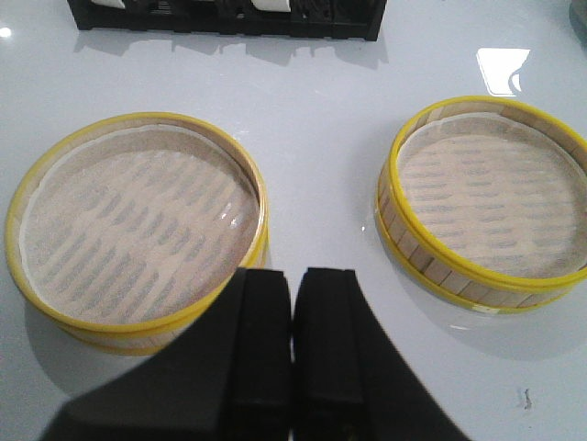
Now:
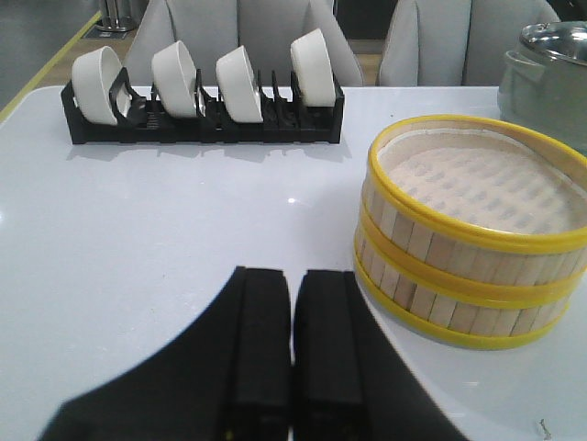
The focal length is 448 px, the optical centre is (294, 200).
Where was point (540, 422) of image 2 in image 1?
[525, 391]
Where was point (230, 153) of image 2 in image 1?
[252, 50]
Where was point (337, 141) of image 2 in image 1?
[375, 39]
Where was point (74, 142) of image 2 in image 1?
[80, 28]
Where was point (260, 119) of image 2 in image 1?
[288, 8]
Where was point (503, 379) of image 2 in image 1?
[500, 346]
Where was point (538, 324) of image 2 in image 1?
[548, 300]
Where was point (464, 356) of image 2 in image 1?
[468, 320]
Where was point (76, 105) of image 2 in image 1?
out of view
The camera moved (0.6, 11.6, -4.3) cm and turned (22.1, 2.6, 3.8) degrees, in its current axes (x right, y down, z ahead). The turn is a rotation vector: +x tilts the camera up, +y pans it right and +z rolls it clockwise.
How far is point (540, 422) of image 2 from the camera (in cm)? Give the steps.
Same point in image 1: (525, 391)
Lens distortion: small
With the camera's turn undone = (525, 391) rotated by (-22.1, -2.6, -3.8) degrees = (583, 618)
Parallax in y = 618 − 422 = 196 px
Pixels from centre = 618 − 200 = 418 px
Depth = (focal length × move down − pixels from centre × move ahead) / parallax = (448 × 11.6 − 418 × (-4.3)) / 196 = (5196.8 − (-1797.4)) / 196 = 6994.2 / 196 = 35.7 cm
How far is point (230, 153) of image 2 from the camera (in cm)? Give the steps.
Same point in image 1: (252, 50)
Lens distortion: small
With the camera's turn undone = (252, 50) rotated by (-22.1, -2.6, -3.8) degrees = (230, 231)
Parallax in y = 231 − 153 = 78 px
Pixels from centre = 231 − 200 = 31 px
Depth = (focal length × move down − pixels from centre × move ahead) / parallax = (448 × 11.6 − 31 × (-4.3)) / 78 = (5196.8 − (-133.3)) / 78 = 5330.1 / 78 = 68.3 cm
